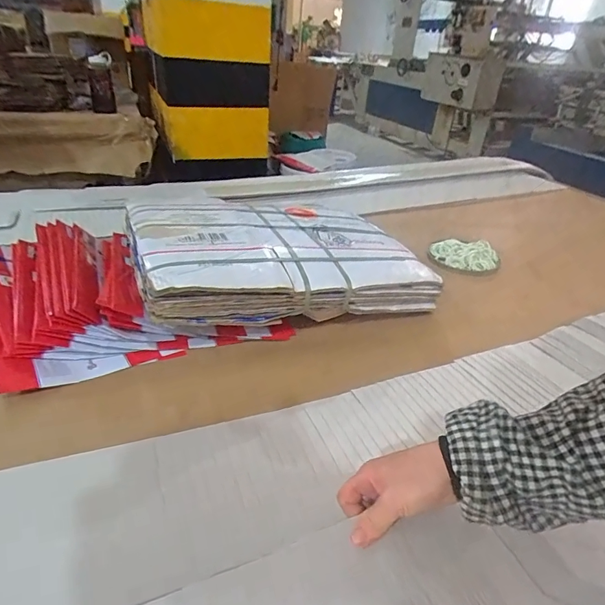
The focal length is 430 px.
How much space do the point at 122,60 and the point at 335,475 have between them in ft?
6.309

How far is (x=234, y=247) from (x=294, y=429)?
0.300m

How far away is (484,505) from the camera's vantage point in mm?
335

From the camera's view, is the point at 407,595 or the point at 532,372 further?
the point at 532,372

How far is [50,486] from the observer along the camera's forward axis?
0.427 meters

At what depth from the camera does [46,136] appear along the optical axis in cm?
138.1

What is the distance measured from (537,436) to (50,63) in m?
1.649

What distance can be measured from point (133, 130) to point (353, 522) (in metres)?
1.462

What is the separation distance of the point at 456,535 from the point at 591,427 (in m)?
0.151

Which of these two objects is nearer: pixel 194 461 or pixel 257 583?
pixel 257 583

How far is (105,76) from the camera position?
146.0 centimetres

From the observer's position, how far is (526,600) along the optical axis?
1.160 ft

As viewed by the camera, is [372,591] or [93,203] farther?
[93,203]

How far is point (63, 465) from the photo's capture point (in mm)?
447

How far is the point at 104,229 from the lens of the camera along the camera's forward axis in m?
1.061

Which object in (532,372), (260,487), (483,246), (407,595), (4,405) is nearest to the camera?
(407,595)

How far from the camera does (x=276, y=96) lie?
7.281 ft

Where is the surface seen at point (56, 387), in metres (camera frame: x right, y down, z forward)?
(-0.318, 0.110, 0.550)

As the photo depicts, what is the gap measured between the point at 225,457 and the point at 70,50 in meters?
1.885

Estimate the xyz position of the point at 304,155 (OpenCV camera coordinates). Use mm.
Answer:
(11, -747, 2157)

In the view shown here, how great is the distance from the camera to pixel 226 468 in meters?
0.465

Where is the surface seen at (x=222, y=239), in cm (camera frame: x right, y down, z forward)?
(-12.9, -10.1, 68.7)

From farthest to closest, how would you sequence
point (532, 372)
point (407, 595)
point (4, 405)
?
point (532, 372)
point (4, 405)
point (407, 595)
